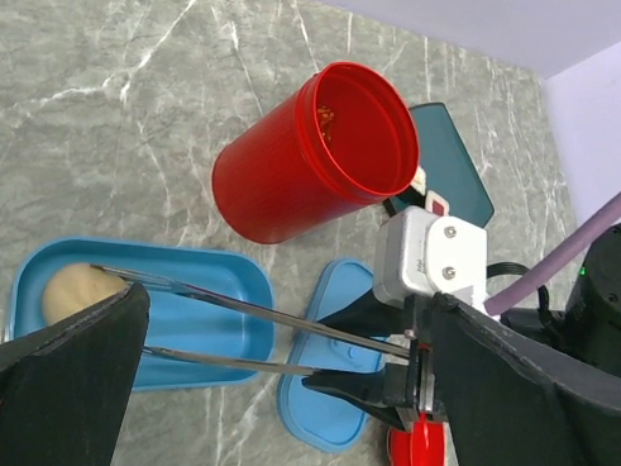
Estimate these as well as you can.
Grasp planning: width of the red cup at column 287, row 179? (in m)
0.095 meters.
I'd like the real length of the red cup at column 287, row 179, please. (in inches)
7.2 inches.
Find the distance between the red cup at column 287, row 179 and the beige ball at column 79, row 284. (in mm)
162 millimeters.
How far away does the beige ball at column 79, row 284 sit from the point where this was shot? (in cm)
32.6 centimeters.
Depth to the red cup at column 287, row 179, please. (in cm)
37.0 centimeters.
